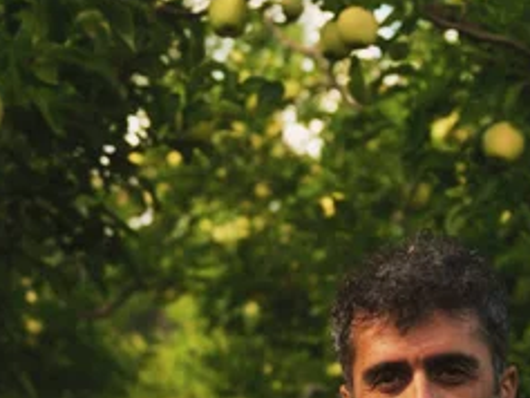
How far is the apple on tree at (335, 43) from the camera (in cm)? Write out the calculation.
Opposite edges: (324, 24), (341, 60)
Physical size ≈ 9.6 cm
Size in pixels = √((341 - 324)² + (60 - 24)²) = 40 px
Focal length ≈ 1730 px
Depth = focal length · physical size / size in pixels = 1730 · 9.6 / 40 = 415.2 cm
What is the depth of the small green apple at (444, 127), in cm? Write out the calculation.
Opposite edges: (444, 115), (444, 149)
Physical size ≈ 11.7 cm
Size in pixels = 149 - 115 = 34 px
Depth = focal length · physical size / size in pixels = 1730 · 11.7 / 34 = 595.3 cm
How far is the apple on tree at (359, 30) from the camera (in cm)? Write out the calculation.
Opposite edges: (355, 5), (355, 50)
Physical size ≈ 10.7 cm
Size in pixels = 50 - 5 = 45 px
Depth = focal length · physical size / size in pixels = 1730 · 10.7 / 45 = 411.4 cm
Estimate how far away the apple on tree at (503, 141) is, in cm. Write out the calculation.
Opposite edges: (481, 141), (525, 141)
Physical size ≈ 10.4 cm
Size in pixels = 525 - 481 = 44 px
Depth = focal length · physical size / size in pixels = 1730 · 10.4 / 44 = 408.9 cm
